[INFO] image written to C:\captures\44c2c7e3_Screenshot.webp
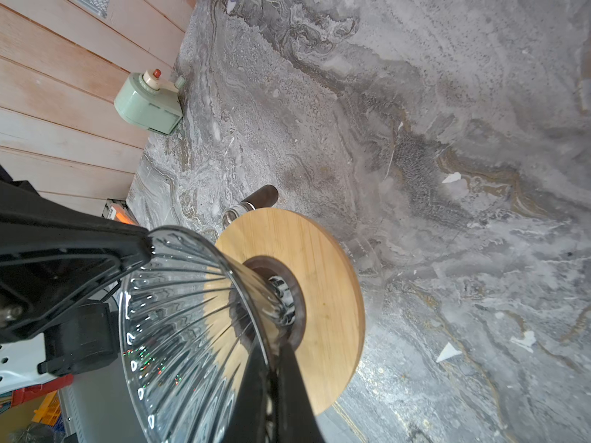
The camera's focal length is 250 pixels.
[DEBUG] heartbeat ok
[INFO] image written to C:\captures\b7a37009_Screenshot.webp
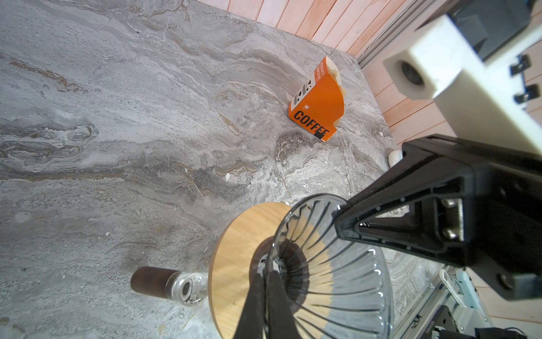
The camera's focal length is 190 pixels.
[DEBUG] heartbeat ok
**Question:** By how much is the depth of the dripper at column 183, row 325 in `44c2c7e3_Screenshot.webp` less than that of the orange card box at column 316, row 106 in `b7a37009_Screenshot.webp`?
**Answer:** 24.4 cm.

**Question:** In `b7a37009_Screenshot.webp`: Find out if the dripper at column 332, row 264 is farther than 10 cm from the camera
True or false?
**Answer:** True.

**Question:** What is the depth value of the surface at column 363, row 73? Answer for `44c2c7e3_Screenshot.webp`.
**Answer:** Approx. 25.8 cm.

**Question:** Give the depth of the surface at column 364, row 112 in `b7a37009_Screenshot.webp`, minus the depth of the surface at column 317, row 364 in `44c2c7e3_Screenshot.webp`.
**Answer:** 47.6 cm.

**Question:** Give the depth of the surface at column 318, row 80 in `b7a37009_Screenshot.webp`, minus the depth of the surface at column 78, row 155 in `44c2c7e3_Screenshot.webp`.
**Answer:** -12.0 cm.

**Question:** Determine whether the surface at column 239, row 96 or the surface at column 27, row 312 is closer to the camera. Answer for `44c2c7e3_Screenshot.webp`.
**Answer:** The surface at column 27, row 312.

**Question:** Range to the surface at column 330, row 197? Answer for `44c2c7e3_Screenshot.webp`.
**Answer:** Approx. 27.0 cm.

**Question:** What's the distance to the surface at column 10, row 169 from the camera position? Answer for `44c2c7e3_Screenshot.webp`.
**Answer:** Approx. 41.5 cm.

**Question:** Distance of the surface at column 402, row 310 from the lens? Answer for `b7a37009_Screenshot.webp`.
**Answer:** Approx. 40.1 cm.

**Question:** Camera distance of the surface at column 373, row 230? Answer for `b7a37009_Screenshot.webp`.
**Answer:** Approx. 14.3 cm.

